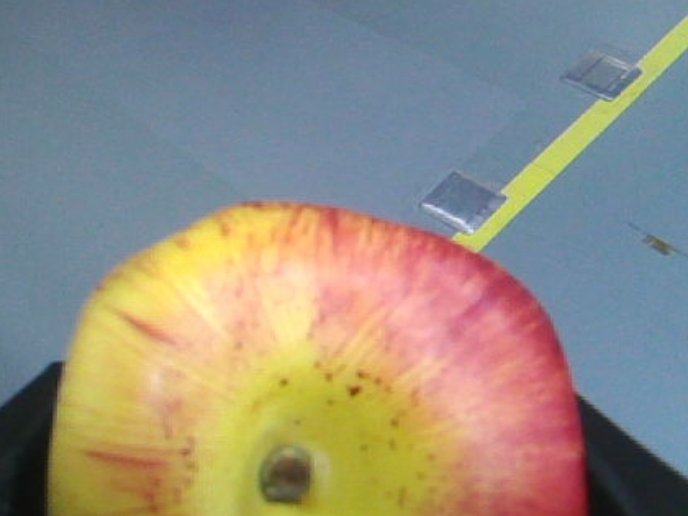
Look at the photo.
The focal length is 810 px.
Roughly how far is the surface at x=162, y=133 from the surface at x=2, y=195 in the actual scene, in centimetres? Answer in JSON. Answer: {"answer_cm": 35.3}
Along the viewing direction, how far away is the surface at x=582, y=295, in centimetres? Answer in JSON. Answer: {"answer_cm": 136.8}
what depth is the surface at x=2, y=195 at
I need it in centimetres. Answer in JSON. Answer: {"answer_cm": 165.2}
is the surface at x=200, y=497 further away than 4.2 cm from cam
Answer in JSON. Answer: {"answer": true}
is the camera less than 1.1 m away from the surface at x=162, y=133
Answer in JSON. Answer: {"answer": false}
